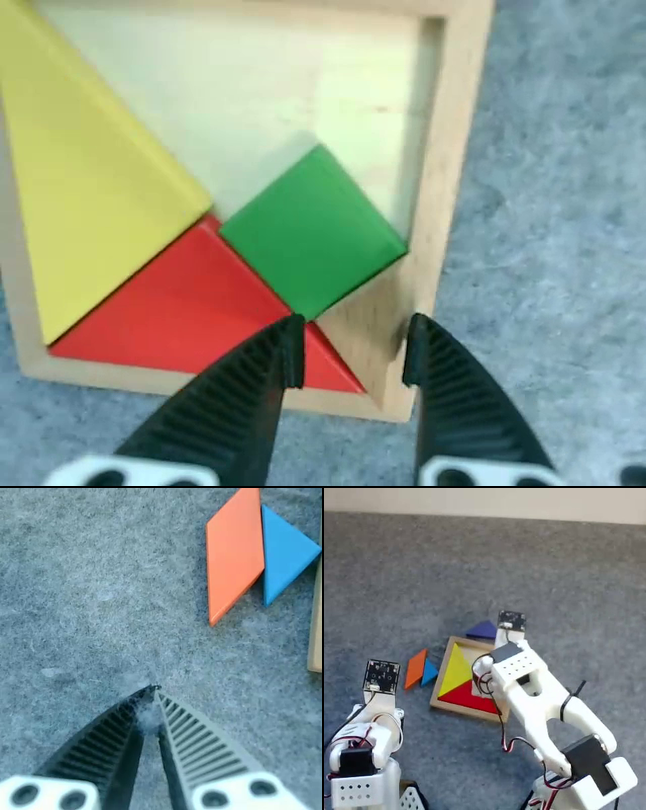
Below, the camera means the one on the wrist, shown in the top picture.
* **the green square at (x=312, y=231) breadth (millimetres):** 35
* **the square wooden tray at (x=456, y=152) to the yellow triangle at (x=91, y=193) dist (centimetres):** 9.1
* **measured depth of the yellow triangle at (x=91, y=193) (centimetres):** 11.5
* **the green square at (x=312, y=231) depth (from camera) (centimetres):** 11.5
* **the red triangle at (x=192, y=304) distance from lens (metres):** 0.126
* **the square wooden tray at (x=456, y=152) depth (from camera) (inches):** 4.3
